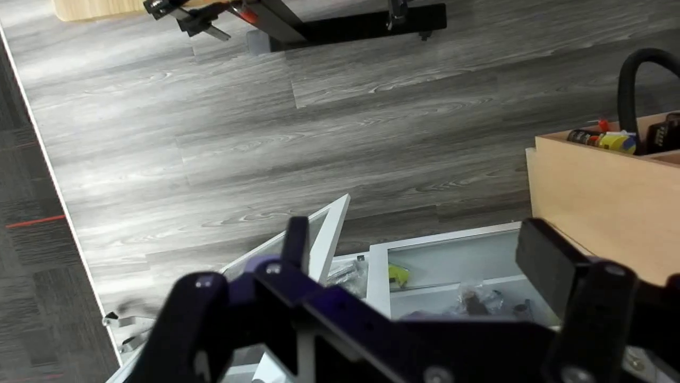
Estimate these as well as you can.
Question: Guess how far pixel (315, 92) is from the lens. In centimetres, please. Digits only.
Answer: 151.4

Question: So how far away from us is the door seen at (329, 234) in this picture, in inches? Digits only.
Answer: 40.1

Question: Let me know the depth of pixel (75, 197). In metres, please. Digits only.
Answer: 1.707

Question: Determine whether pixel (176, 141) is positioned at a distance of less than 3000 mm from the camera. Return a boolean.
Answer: True

